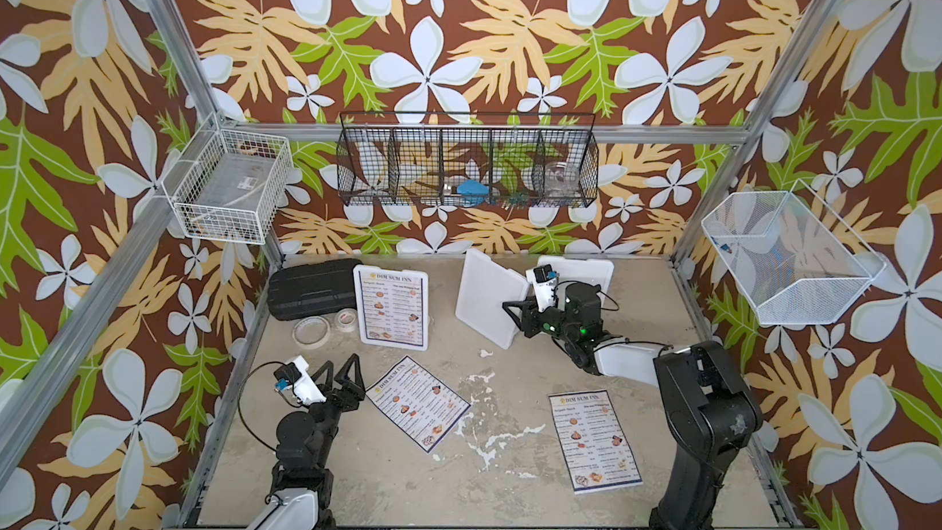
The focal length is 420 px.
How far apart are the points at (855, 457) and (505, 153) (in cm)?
86.2
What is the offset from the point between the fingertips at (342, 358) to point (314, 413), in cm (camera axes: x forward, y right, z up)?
-9.6, -2.2, -8.2
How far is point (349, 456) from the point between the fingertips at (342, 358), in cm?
22.6
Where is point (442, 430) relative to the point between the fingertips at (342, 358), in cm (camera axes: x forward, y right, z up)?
8.2, 19.3, -16.8
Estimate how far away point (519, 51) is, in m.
0.83
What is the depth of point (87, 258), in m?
0.62
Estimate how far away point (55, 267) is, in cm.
57.0
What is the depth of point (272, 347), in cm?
104.9
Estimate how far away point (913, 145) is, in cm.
61.4
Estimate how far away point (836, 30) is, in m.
0.76
